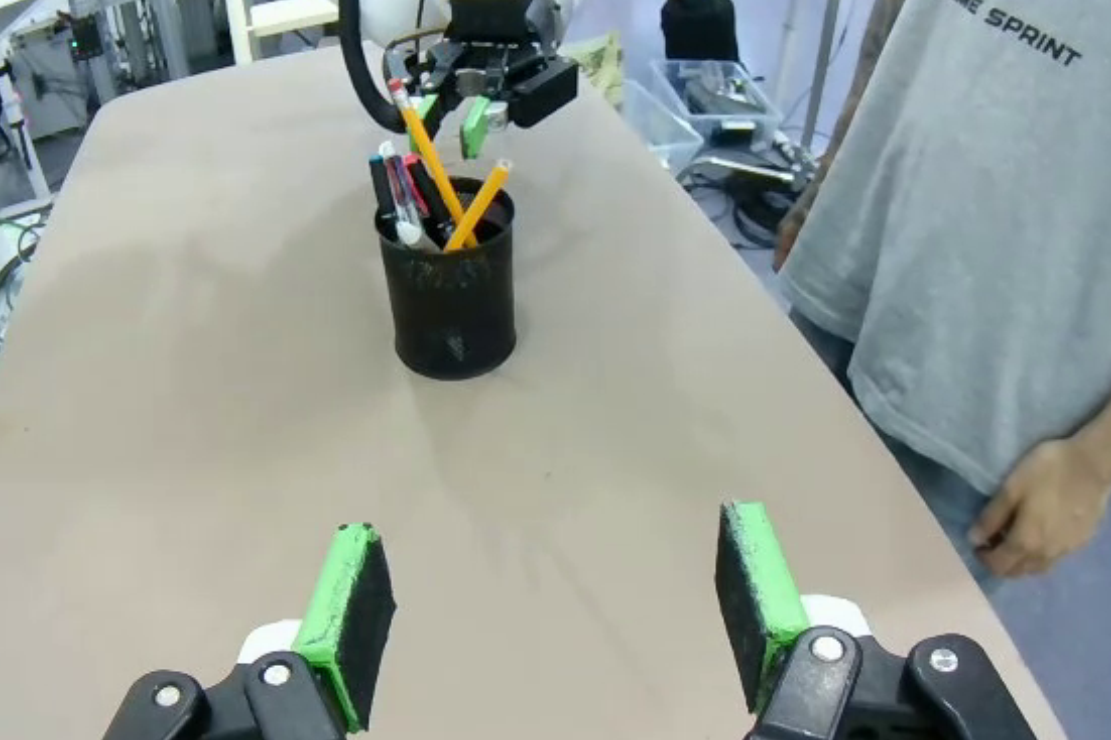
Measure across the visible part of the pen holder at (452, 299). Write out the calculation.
Physical size ≈ 7.3 cm
Edge pixels: (390, 301), (511, 280)
Size in the image = √((511 − 390)² + (301 − 280)²) = 123 px
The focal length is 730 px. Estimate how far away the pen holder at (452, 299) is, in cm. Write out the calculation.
Distance from the camera = focal length × physical size ÷ size in the image = 730 × 7.3 ÷ 123 = 43.3 cm
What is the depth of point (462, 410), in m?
0.434
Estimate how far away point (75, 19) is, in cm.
178.6
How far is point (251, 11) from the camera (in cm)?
163.6
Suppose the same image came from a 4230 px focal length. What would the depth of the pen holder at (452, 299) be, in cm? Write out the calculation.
Distance from the camera = focal length × physical size ÷ size in the image = 4230 × 7.3 ÷ 123 = 251.0 cm
